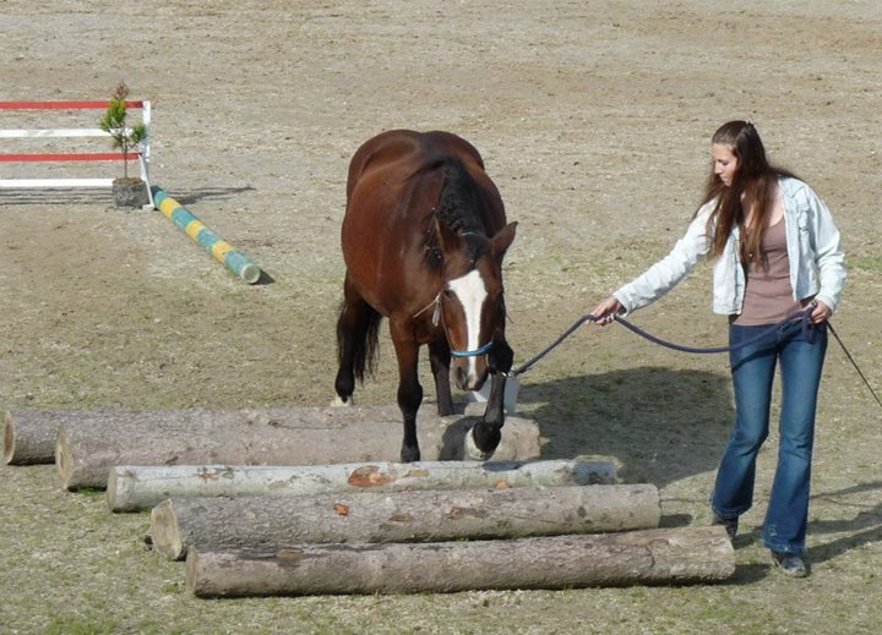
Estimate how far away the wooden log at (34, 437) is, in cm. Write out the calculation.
Endpoints: (3, 419), (65, 418)
Physical size ≈ 33.5 cm
Size in pixels = √((65 - 3)² + (419 - 418)²) = 62 px
Focal length ≈ 2990 px
Depth = focal length · physical size / size in pixels = 2990 · 33.5 / 62 = 1615.6 cm
